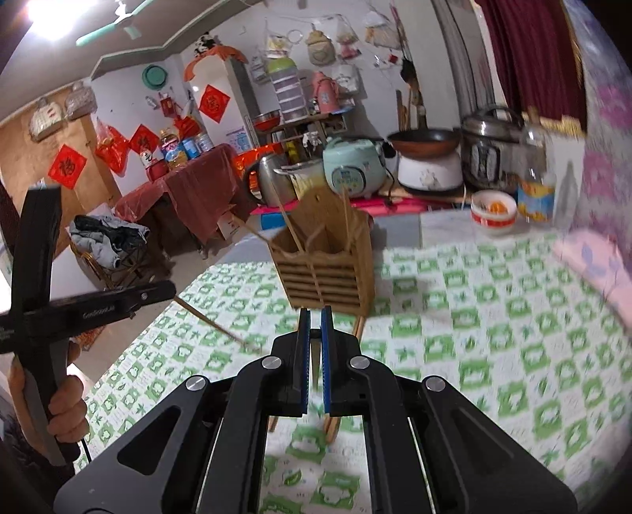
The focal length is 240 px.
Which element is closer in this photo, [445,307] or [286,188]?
[445,307]

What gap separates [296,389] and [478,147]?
0.771 m

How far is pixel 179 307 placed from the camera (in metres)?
0.518

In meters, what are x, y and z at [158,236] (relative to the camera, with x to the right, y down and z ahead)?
(-1.484, -0.154, 1.943)

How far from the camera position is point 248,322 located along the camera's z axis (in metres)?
0.414

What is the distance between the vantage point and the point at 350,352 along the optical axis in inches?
3.51

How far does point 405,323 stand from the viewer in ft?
1.084

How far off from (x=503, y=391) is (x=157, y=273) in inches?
95.16

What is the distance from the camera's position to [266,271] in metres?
0.568

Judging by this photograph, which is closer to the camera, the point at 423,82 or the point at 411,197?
the point at 411,197

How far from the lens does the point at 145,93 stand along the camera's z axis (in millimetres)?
1779

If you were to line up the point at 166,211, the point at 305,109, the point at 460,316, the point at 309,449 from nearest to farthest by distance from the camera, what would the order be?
the point at 309,449
the point at 460,316
the point at 305,109
the point at 166,211

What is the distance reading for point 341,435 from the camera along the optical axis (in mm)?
213

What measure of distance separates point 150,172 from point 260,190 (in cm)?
100.5

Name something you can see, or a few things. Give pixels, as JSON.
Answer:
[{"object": "chopstick", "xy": [316, 372]}]

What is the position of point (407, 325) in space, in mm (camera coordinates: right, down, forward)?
(132, 105, 327)

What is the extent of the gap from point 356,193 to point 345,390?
773 mm

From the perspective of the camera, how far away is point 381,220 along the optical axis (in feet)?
2.160
